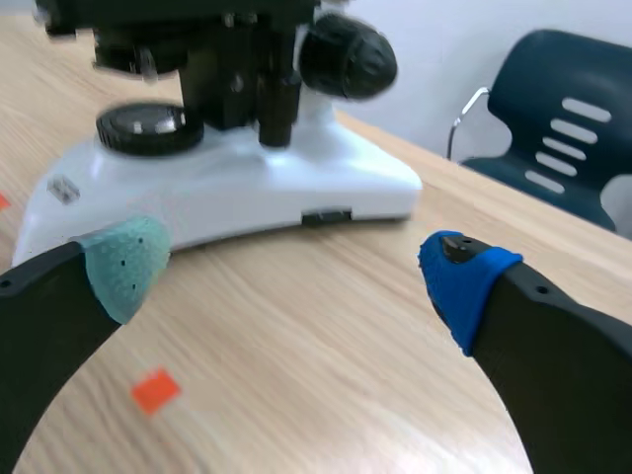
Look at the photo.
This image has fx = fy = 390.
width of the black knob @ 348,61 (centimetres)?
7 centimeters
